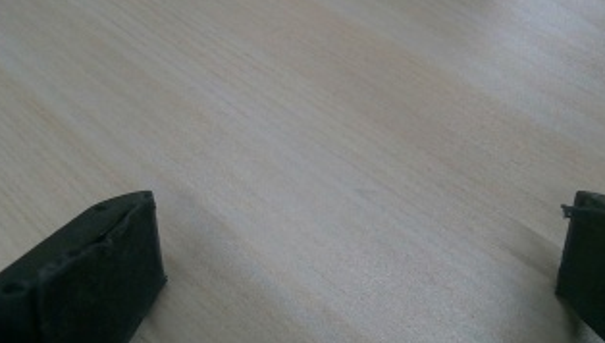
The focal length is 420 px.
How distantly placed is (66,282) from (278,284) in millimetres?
48

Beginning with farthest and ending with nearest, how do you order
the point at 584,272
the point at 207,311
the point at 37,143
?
the point at 37,143 → the point at 207,311 → the point at 584,272

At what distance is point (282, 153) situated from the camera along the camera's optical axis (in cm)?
11.4

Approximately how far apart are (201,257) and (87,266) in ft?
0.125

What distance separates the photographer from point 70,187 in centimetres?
11.1

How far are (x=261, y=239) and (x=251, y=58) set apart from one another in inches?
2.29

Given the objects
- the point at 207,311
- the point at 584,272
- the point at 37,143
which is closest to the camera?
the point at 584,272

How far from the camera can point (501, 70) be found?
0.125 metres

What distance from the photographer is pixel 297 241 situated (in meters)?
0.102

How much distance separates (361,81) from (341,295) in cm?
6.3

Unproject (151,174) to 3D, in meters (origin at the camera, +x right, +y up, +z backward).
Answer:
(-0.040, -0.001, -0.112)

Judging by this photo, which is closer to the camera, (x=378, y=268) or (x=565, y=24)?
(x=378, y=268)

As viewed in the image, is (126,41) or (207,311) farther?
(126,41)

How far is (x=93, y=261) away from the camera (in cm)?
6.6

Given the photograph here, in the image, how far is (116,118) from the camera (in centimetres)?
12.1

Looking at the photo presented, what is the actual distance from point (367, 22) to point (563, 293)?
96mm

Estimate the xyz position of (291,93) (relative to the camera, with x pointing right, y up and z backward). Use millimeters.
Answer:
(-3, 23, -123)

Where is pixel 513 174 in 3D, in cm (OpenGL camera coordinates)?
(5.6, -0.1, -10.9)

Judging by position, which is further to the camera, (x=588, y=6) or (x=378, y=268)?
(x=588, y=6)

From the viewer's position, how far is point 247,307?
0.096m

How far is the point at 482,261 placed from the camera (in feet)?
0.324

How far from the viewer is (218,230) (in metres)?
0.105

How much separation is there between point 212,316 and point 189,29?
90 millimetres
